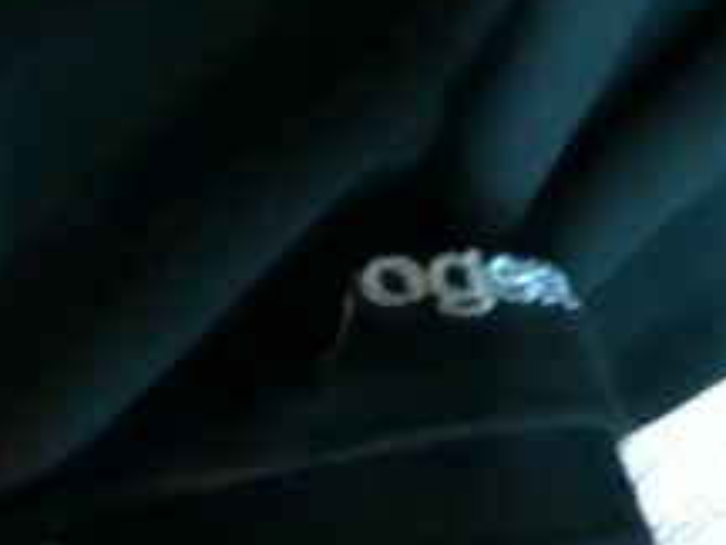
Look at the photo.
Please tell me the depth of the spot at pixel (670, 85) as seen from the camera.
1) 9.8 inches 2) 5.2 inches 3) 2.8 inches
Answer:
2
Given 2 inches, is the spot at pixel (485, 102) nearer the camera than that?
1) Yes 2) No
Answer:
2
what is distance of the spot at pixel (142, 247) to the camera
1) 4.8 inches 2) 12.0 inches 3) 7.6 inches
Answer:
1
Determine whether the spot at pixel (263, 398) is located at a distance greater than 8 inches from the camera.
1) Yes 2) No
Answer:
2
